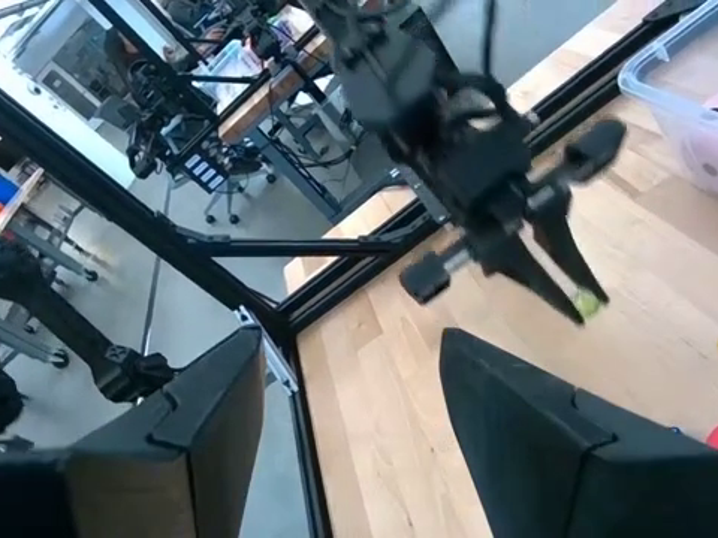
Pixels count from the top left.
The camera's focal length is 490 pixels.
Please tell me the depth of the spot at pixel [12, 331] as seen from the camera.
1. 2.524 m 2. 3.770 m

2.

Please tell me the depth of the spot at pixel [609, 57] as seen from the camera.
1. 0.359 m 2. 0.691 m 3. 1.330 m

2.

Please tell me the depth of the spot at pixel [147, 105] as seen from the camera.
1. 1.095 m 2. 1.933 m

2.

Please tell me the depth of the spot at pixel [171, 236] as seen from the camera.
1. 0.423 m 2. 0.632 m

2.

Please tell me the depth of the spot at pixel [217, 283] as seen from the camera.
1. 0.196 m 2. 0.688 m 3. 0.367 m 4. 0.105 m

2.

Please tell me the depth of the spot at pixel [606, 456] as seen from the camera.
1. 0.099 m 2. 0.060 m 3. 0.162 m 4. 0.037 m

2.

